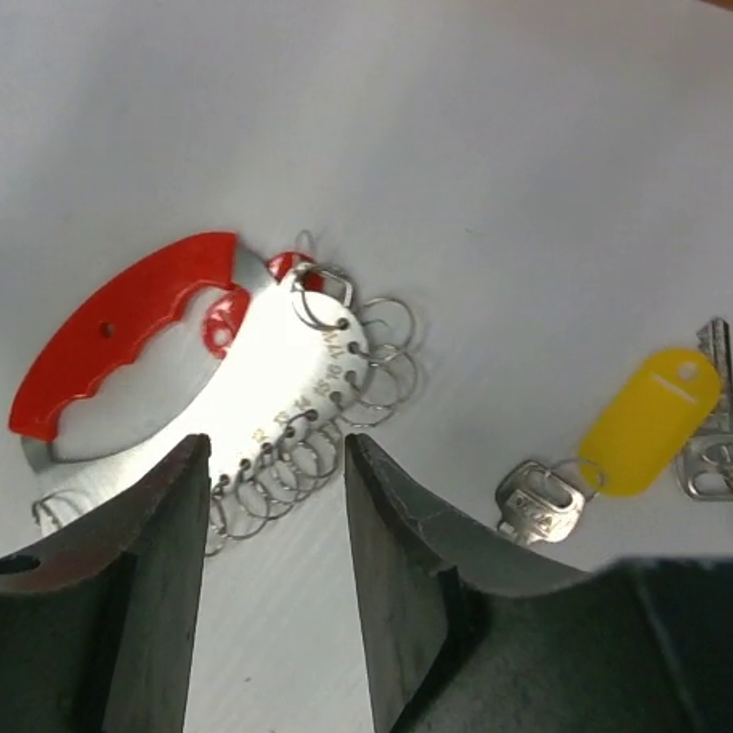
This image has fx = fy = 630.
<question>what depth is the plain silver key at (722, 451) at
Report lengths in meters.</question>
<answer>About 0.179 m.</answer>
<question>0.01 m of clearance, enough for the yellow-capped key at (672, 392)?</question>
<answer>No.</answer>
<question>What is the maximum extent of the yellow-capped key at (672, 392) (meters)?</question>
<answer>About 0.049 m.</answer>
